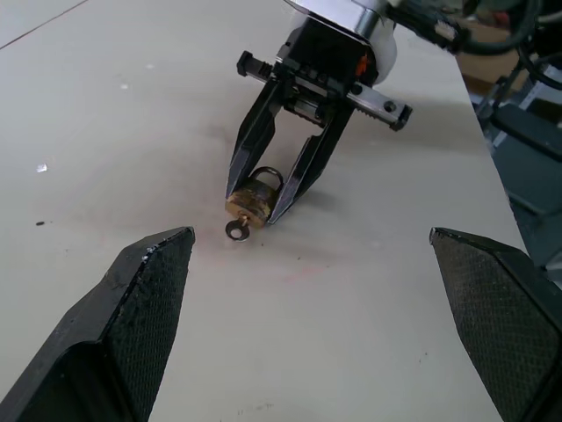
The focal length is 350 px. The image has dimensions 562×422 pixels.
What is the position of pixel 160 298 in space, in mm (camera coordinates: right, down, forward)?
(-26, 19, 75)

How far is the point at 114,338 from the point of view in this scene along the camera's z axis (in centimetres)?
5.8

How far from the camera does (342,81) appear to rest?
0.563ft

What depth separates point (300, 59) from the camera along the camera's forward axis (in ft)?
0.567

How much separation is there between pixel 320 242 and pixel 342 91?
0.077 metres

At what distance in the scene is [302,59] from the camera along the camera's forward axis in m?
0.173

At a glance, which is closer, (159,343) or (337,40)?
(159,343)

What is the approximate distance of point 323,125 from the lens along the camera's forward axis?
19.4 centimetres

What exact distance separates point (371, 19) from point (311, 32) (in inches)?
1.15

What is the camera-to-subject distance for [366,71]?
186 mm

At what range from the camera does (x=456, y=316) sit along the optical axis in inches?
3.49

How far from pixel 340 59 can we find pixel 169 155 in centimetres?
11.2

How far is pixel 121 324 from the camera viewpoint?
6.0cm

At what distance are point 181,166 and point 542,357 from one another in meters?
0.186

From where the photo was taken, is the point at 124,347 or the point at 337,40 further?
the point at 337,40

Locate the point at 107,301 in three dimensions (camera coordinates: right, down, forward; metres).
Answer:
(-0.031, 0.016, 0.062)

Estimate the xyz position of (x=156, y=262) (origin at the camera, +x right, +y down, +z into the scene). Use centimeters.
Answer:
(-2.7, 1.1, 7.4)

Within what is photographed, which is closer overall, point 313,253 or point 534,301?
point 534,301

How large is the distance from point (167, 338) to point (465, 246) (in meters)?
0.075

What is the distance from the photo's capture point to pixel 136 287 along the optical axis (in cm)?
6.5

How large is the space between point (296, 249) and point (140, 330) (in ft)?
0.385
